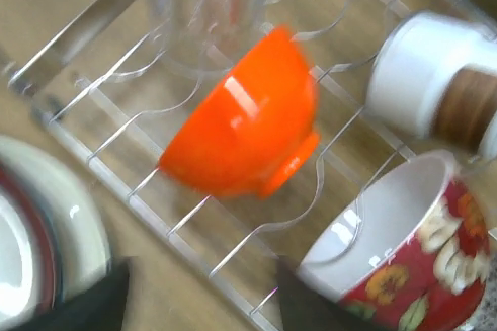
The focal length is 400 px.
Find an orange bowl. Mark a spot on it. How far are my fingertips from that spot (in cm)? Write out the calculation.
Where the fingertips would meet: pixel (201, 267), depth ≈ 14.9 cm
Orange bowl: pixel (247, 139), depth ≈ 19.8 cm
Ahead = object depth - fingertip depth = 19.8 - 14.9 = 4.9 cm
Right of the fingertips ≈ 2.1 cm
Down from the fingertips ≈ -5.7 cm
Straight-line distance = √(ahead² + right² + down²) = √(4.9² + 2.1² + (-5.7)²) = 7.8 cm
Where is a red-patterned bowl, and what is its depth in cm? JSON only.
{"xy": [413, 270], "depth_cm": 17.6}
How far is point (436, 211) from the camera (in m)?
0.177
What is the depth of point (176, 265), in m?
0.314
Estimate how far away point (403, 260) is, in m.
0.175
